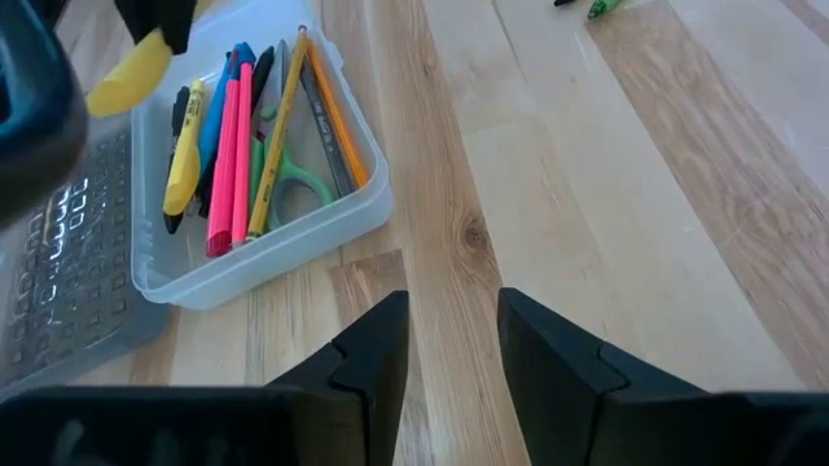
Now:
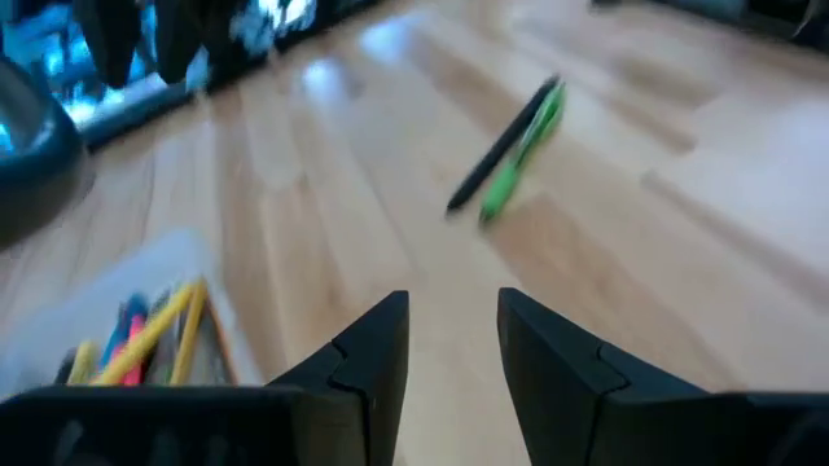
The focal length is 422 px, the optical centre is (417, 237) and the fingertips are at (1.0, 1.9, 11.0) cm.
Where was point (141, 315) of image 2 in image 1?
[250, 64]
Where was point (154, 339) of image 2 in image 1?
[263, 80]
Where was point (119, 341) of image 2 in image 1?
[229, 79]
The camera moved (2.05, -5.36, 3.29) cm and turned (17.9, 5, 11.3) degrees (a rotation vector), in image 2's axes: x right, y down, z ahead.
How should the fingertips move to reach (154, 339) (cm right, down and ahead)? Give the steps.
Same point in image 1: (263, 80)
Lens distortion: small
With the camera's turn undone = (263, 80) rotated by (-17.9, -5, -11.3) degrees = (214, 250)
Shift in y = 250 − 339 = -89 px
Pixels from centre = 250 − 237 = 13 px
Depth = (focal length × move down − pixels from centre × move ahead) ÷ shift = (422 × (-5.36) − 13 × 3.29) ÷ (-89) = (-2261.92 − 42.77) ÷ (-89) = -2304.69 ÷ (-89) = 25.9 cm
Right of the camera ≈ -16.4 cm
Down from the camera ≈ 6.3 cm
Offset = (right, down, depth) − fingertips = (-16.4, 6.3, 25.9) − (1.0, 1.9, 11.0) = (-17.4, 4.4, 14.9) cm
Between the fingers? no
